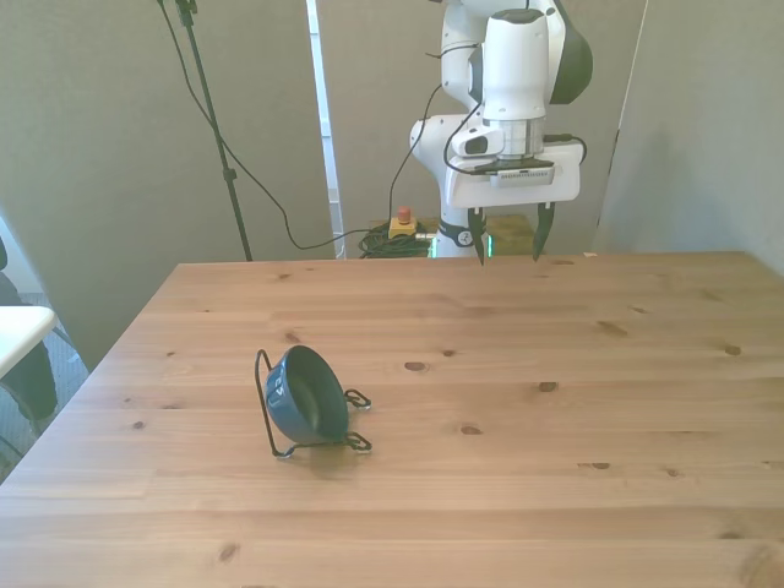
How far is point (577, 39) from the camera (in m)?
0.685
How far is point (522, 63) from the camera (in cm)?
60.9
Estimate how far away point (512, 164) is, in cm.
68.0
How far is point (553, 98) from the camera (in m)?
0.720
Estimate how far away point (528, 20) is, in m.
0.598
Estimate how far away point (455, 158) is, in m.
0.701
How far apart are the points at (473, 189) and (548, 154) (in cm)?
11.4
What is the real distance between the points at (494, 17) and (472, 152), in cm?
16.6
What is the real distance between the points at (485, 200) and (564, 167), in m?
0.119
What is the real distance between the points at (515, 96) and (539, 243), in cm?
22.9
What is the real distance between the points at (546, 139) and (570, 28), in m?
0.179
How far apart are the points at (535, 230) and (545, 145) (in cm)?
13.0
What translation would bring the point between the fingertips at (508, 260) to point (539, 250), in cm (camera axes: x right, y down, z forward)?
4.4, -1.4, -1.9
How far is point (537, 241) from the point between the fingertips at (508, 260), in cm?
5.3
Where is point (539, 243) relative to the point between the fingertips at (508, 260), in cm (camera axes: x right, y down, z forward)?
4.2, -2.5, -2.5
